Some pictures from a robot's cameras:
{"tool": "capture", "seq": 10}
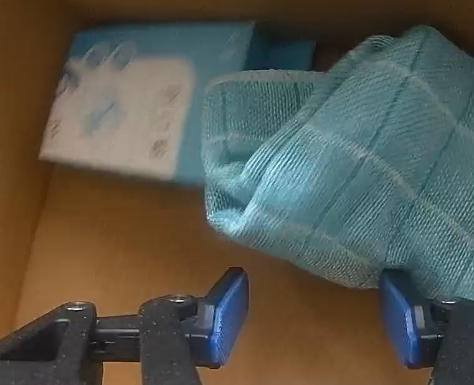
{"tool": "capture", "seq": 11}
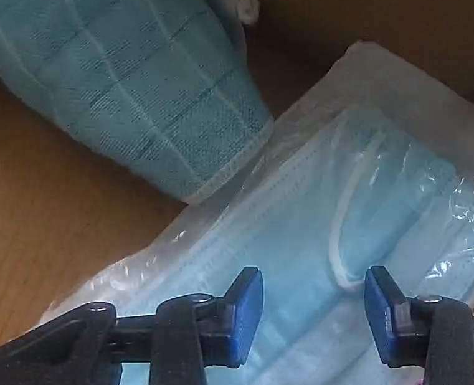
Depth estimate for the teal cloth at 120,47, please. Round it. 6 inches
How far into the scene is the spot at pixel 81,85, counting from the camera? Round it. 6 inches
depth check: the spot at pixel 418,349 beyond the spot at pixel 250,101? No
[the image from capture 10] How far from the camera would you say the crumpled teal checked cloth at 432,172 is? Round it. 5 inches
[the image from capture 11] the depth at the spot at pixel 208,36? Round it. 6 inches
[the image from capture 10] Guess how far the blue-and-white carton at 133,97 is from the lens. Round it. 8 inches
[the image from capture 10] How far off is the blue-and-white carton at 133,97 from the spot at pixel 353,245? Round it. 5 inches
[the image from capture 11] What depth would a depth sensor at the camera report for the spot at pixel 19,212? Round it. 6 inches
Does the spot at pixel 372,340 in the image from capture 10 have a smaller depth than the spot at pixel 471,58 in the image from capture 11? No
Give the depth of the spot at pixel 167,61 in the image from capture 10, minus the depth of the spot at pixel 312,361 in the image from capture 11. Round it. 2 inches
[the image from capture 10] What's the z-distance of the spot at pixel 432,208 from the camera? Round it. 5 inches
